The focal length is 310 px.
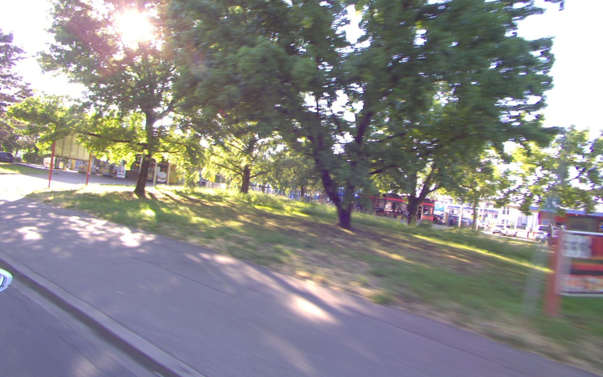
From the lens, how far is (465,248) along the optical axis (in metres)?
11.7

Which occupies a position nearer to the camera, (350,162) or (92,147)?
(350,162)

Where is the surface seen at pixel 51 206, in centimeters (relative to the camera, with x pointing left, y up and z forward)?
(811, -29, 999)

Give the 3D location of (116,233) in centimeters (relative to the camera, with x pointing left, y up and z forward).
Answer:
(429, -80, 713)

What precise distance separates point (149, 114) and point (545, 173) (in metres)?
30.5

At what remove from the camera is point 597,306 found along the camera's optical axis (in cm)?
570

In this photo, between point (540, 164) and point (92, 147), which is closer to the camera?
point (92, 147)

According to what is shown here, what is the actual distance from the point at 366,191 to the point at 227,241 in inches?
163

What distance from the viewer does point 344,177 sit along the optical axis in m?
9.21

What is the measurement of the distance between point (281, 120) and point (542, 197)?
26778 mm

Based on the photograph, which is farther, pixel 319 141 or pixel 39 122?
pixel 39 122

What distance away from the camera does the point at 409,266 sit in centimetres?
674

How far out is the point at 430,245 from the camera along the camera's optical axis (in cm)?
1074

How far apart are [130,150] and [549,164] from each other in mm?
28177

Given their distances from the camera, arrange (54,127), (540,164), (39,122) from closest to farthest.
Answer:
(39,122)
(54,127)
(540,164)

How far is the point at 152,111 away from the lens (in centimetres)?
1461

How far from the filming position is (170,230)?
26.1 feet

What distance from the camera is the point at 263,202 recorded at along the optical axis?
64.4ft

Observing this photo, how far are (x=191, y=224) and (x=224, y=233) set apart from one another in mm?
1532

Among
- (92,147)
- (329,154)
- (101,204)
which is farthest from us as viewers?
(92,147)

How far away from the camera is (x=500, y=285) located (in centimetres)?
618

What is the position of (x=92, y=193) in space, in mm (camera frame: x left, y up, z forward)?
(10266, 136, 15108)

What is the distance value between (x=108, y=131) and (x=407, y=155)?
1500 centimetres
